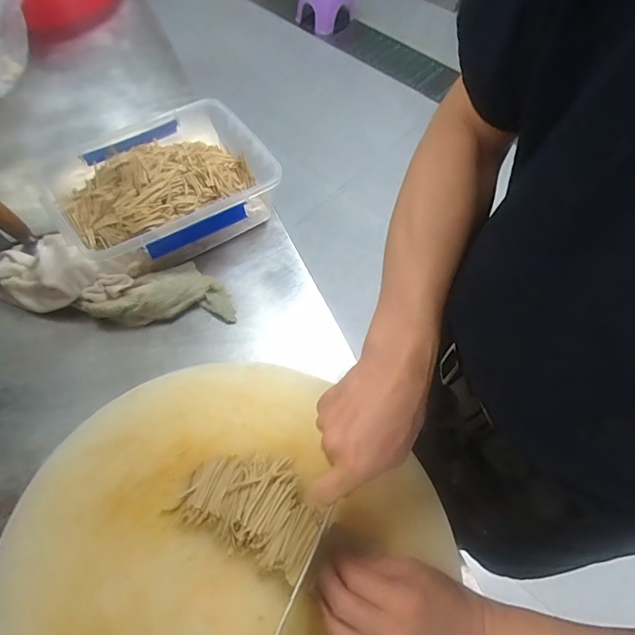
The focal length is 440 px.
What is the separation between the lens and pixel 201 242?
0.661 m

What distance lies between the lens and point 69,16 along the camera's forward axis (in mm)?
910

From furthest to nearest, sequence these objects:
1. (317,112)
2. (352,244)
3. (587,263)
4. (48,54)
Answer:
(317,112)
(352,244)
(48,54)
(587,263)

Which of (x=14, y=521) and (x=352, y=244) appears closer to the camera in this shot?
(x=14, y=521)

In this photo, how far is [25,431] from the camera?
0.514 m

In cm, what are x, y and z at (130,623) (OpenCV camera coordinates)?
(-16.4, 26.8, 37.1)

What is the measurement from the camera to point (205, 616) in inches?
14.95

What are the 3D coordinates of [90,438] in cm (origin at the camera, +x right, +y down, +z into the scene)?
(-23.6, 12.5, 44.5)

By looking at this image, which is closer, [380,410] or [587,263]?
[587,263]

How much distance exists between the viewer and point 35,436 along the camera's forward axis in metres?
0.511

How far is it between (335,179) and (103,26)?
102.6 centimetres

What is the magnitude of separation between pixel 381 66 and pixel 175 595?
2456 mm

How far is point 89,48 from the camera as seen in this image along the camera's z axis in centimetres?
91.7

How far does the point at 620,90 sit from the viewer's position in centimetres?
23.7

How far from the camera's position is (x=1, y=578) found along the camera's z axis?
368 millimetres

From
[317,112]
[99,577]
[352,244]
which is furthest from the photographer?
[317,112]

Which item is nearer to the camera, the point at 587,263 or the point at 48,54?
the point at 587,263

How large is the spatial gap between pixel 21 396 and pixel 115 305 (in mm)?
159

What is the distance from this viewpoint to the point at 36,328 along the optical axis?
588 mm

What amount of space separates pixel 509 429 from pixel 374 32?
2549mm

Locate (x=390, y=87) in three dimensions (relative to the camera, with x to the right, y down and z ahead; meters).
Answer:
(0.334, -1.059, 2.105)

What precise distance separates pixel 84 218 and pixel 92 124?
11.09 inches

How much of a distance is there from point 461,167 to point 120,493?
1.424ft
